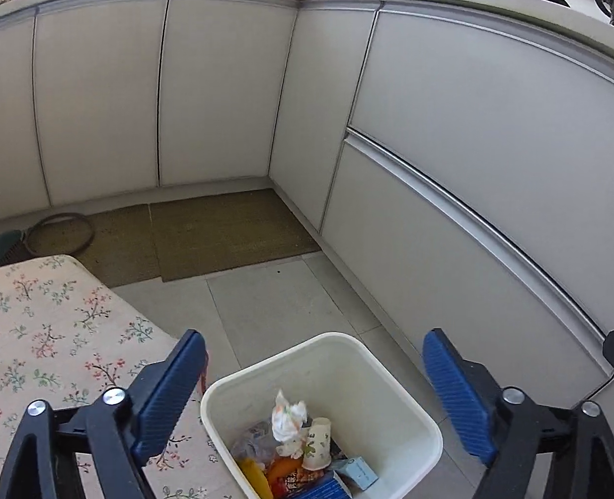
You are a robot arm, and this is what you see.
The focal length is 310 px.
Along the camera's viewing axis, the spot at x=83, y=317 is 33 centimeters out.
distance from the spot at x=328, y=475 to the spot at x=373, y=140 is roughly 63 centimeters
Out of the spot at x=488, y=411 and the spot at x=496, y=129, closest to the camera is the spot at x=488, y=411.
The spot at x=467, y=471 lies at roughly 46 centimeters from the camera.
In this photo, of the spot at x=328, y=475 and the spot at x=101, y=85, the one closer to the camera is the spot at x=328, y=475.
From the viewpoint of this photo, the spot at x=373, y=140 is 61 centimeters away.
